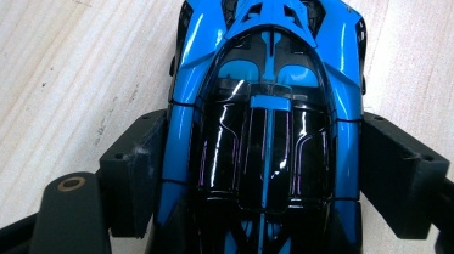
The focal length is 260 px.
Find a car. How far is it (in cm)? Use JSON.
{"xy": [261, 190], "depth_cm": 6.7}
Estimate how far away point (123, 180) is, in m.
0.060
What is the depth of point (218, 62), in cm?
8.0
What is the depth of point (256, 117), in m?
0.070
